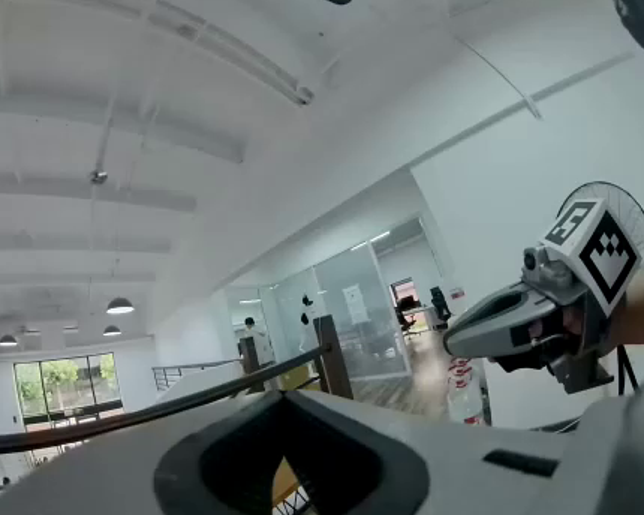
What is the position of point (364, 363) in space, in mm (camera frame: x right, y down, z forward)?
(850, 1952, 3999)

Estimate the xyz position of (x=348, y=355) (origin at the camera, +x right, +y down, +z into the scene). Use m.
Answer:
(0.556, 1.897, 4.201)

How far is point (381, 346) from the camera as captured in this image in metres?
3.862

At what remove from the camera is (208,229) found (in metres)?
3.548

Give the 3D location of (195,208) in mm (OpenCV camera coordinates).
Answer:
(-2336, -970, 3795)

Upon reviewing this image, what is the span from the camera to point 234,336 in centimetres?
393.8

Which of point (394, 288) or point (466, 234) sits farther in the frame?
point (394, 288)

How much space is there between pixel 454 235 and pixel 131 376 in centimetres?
832.1

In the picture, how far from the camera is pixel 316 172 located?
230.5 centimetres

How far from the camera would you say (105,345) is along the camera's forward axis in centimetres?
452.5

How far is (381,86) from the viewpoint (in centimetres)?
185.9

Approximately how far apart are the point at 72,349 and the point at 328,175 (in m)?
7.913

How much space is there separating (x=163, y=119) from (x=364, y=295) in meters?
4.067

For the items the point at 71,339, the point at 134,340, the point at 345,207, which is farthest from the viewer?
the point at 134,340

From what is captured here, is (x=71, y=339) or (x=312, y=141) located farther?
(x=71, y=339)

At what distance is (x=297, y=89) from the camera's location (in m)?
2.156

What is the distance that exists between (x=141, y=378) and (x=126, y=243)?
4513 millimetres

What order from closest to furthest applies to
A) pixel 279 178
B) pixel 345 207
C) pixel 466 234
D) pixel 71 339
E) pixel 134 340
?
pixel 466 234 < pixel 345 207 < pixel 279 178 < pixel 71 339 < pixel 134 340

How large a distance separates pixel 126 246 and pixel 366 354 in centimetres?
547.9

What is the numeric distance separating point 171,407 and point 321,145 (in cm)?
252.8

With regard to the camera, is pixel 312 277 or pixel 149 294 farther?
pixel 149 294

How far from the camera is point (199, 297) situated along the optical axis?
146.66 inches

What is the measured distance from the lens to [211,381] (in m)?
2.389
